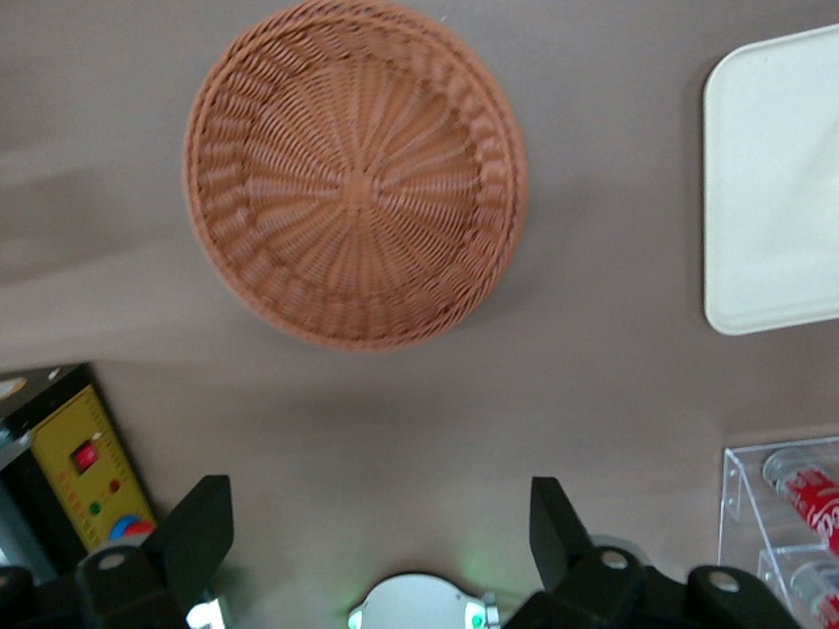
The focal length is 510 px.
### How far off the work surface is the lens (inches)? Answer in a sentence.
It's 19.3 in up.

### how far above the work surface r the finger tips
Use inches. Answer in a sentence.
I'd estimate 14.2 in.

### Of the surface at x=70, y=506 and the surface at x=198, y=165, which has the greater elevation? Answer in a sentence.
The surface at x=70, y=506 is higher.

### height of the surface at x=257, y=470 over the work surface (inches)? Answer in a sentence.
It's 0.0 in up.

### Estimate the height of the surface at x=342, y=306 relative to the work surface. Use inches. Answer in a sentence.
It's 0.8 in up.

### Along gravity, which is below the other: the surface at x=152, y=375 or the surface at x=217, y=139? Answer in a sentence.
It's the surface at x=152, y=375.

